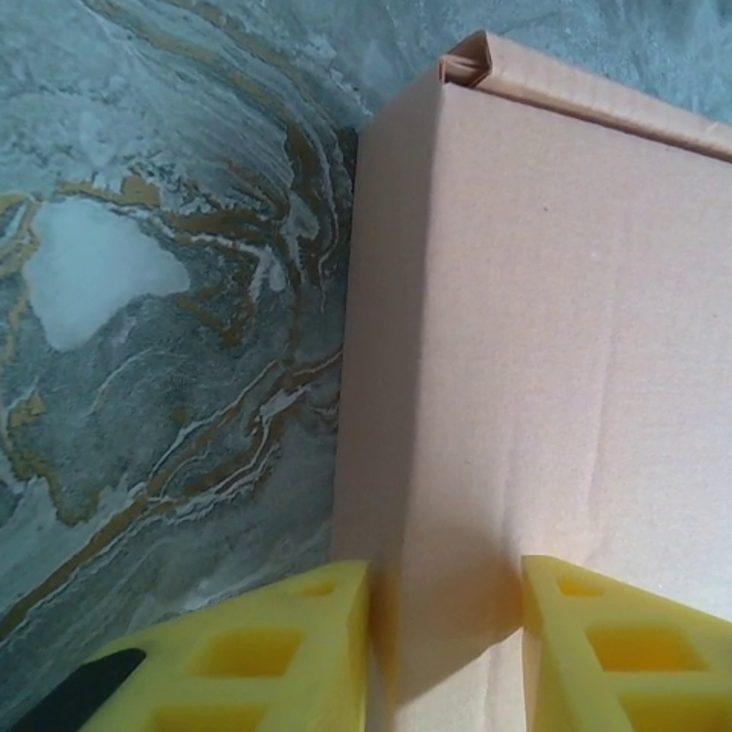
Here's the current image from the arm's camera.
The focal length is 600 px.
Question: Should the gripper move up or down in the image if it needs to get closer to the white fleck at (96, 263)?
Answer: up

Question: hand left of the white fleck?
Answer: no

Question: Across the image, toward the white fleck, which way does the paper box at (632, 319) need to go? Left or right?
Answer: left

